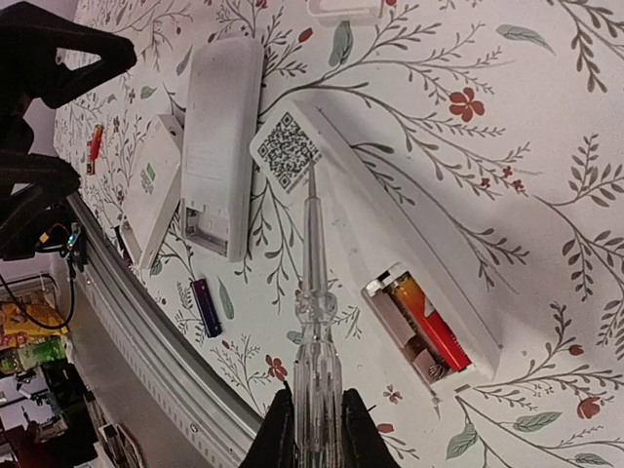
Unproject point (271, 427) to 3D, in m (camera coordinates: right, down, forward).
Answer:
(-0.010, 0.046, 0.069)

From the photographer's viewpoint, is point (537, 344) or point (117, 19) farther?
point (117, 19)

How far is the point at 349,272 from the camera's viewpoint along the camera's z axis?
0.136m

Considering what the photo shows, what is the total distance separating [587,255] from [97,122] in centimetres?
46.0

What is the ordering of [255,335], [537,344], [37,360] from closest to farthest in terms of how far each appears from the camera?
1. [537,344]
2. [255,335]
3. [37,360]

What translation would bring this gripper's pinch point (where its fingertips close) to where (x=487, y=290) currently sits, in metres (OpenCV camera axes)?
(0.070, -0.029, 0.029)

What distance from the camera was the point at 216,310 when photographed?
229mm

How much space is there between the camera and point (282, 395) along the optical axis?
0.082m

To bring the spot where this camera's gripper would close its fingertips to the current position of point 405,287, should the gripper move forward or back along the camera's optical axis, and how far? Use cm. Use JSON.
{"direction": "forward", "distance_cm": 3.0}

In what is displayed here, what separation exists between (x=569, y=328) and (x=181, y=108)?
0.267 metres

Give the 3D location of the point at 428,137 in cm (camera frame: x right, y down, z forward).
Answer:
(4.7, -3.9, 12.8)

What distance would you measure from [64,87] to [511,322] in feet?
0.802

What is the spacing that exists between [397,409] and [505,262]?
0.095m

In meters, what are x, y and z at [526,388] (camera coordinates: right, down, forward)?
(0.094, 0.069, 0.115)

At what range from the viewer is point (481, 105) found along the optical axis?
11.3 centimetres

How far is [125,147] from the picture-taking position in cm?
28.6

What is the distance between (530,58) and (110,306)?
0.474m

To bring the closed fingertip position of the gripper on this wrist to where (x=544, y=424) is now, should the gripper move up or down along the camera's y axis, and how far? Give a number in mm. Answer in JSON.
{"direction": "down", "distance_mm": 37}

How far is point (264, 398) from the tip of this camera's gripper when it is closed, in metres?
0.145

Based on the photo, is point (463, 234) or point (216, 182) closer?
point (463, 234)

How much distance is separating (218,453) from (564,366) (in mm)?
312

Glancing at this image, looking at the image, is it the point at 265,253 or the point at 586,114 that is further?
the point at 265,253

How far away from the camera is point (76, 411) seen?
226.9 centimetres

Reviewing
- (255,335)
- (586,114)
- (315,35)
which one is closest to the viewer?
(586,114)

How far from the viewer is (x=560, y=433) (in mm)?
105

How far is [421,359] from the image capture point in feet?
0.421

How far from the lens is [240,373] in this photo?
228 millimetres
